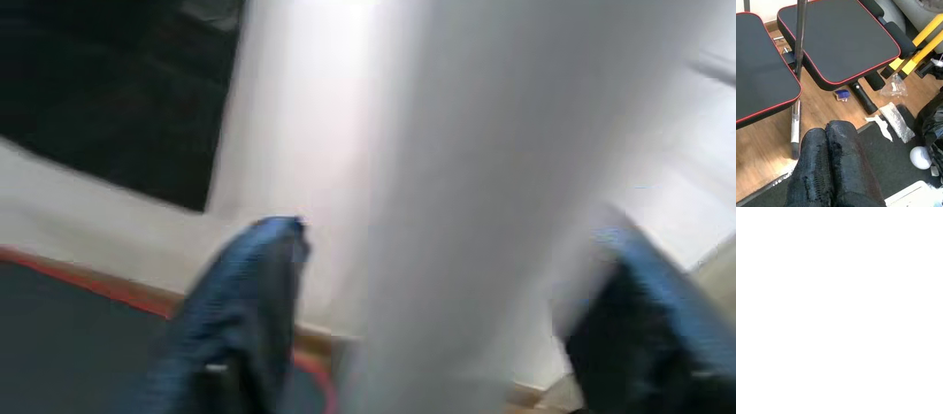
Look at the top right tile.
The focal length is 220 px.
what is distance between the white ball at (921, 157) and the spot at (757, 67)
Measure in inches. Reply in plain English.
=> From the white ball at (921, 157) to the spot at (757, 67) it is 32.0 in.
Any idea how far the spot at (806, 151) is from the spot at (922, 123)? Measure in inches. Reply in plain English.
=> Straight-line distance, the spot at (806, 151) to the spot at (922, 123): 40.6 in.
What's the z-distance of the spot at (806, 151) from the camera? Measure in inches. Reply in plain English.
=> In camera coordinates, the spot at (806, 151) has a depth of 3.1 in.
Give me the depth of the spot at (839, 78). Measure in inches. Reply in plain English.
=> Relative to the camera, the spot at (839, 78) sits at a depth of 20.6 in.
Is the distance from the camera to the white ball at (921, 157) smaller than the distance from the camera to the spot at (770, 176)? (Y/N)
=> N.
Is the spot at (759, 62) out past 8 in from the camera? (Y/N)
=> Y.
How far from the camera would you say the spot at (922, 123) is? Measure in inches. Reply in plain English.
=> The distance between the lens and the spot at (922, 123) is 40.6 in.
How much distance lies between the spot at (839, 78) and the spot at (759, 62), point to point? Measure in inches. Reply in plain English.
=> The spot at (839, 78) and the spot at (759, 62) are 7.5 in apart.
